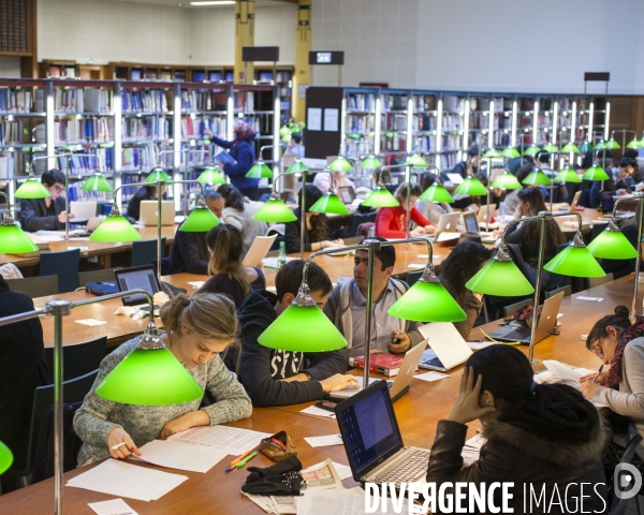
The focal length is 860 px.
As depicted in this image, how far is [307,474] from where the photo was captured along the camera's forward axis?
273cm

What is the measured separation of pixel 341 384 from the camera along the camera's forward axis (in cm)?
360

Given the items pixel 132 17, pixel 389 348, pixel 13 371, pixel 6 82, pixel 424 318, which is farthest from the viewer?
pixel 132 17

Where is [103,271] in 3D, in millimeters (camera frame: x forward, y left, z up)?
(5586, 1419, -94)

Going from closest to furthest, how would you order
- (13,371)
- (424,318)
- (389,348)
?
(424,318) → (13,371) → (389,348)

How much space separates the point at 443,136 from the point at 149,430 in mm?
12282

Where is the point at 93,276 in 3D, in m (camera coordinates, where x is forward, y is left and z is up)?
(5.57, 1.48, -0.12)

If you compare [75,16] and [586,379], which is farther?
[75,16]

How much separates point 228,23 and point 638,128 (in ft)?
28.0

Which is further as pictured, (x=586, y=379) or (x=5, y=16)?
(x=5, y=16)

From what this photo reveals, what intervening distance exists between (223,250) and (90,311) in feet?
3.04

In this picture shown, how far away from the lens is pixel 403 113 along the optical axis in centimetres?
1361

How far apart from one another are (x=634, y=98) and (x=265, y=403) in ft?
50.3

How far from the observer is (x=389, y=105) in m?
13.6

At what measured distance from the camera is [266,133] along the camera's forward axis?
12836 mm

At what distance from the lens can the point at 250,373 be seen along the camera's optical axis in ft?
11.3

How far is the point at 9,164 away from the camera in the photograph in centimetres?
941

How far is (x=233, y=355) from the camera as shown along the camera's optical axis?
12.5 feet

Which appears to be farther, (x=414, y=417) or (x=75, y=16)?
(x=75, y=16)

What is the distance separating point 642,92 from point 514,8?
3.31m

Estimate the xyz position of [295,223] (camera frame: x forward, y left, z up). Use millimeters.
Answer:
(7234, 221, 284)

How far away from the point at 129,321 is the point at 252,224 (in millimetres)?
2774

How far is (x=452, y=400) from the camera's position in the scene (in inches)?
142
